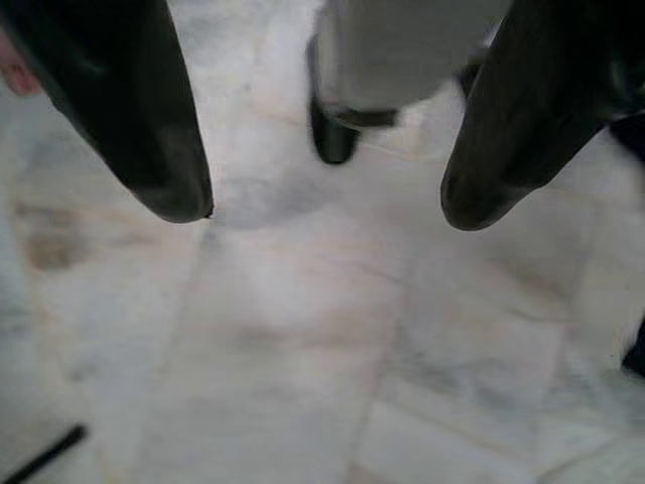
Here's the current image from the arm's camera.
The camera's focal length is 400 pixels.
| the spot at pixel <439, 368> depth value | 62 cm |
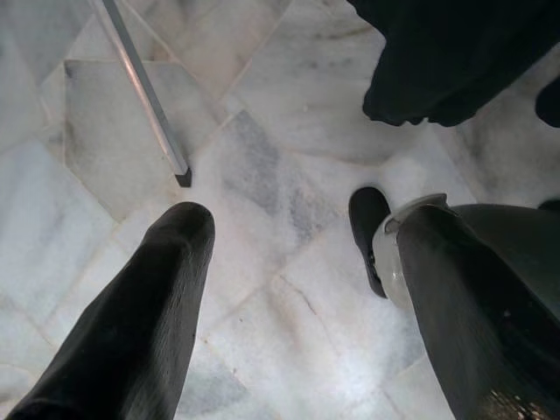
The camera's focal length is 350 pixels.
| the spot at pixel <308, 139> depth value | 60 cm |
